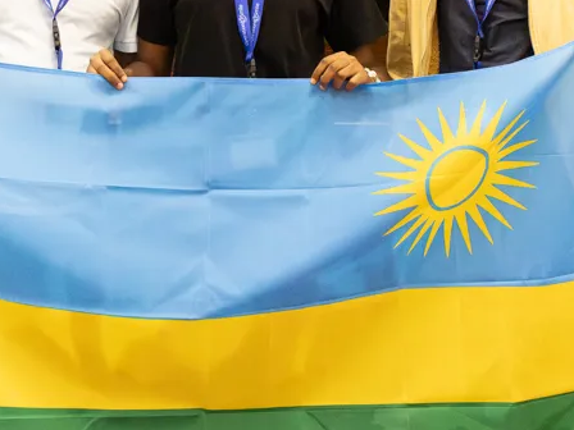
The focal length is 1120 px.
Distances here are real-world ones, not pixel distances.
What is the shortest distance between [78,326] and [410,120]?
0.78 metres

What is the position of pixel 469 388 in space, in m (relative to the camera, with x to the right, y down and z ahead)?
(0.37, 0.35, 2.34)

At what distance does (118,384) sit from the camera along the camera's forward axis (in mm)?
2267

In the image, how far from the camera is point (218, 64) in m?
2.29

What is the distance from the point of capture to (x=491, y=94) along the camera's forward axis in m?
2.25

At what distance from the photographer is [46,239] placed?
2.21 m

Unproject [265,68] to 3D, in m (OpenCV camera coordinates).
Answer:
(-0.04, -0.30, 2.31)

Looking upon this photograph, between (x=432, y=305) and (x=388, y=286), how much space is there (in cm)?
10

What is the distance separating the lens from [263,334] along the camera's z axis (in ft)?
7.46

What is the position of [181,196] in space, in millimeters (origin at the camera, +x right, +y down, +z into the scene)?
(-213, -37, 2245)

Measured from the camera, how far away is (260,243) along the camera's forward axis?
2.26 meters

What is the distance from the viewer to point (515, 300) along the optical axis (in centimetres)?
233

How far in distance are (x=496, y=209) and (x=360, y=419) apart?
1.67ft

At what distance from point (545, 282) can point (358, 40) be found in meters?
0.63

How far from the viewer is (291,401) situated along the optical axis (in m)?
2.31

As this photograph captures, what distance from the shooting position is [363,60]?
235 centimetres

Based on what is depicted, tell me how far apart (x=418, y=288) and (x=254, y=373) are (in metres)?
0.37

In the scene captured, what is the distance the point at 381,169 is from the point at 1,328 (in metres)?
0.82
